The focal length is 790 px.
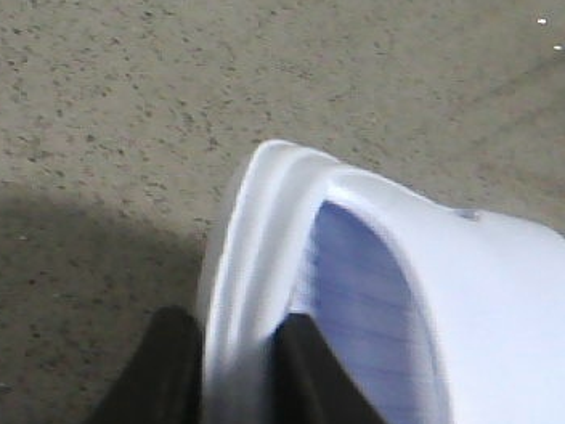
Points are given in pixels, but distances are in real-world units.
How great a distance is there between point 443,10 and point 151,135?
33.2cm

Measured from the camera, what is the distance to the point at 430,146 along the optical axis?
1.616 ft

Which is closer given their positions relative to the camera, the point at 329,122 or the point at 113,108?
the point at 113,108

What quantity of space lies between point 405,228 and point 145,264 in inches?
6.28

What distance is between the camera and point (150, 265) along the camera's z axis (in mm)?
302

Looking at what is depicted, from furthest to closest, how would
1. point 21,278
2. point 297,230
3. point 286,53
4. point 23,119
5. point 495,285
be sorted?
point 286,53, point 23,119, point 21,278, point 495,285, point 297,230

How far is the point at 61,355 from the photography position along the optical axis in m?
0.263

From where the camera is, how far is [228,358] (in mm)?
112

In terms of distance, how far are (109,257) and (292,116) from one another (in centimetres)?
14.8

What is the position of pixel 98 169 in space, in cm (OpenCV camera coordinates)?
(-7.1, -1.6, 30.2)

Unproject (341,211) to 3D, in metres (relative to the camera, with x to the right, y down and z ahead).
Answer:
(0.012, 0.000, 0.159)

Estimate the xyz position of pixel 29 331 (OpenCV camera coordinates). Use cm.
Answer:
(-8.2, 3.9, 25.8)

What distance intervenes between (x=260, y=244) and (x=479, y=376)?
0.183 feet

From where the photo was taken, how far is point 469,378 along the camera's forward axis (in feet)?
0.509

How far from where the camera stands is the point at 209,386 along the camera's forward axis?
0.109 m

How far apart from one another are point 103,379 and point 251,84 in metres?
0.175

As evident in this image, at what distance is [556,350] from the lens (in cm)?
17.4

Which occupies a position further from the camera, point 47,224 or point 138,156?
point 138,156

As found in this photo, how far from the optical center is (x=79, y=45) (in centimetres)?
31.8

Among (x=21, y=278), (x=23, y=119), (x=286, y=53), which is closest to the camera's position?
(x=21, y=278)

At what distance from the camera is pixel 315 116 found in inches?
16.48

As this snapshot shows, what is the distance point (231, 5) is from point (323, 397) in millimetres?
339

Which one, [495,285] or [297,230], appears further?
[495,285]
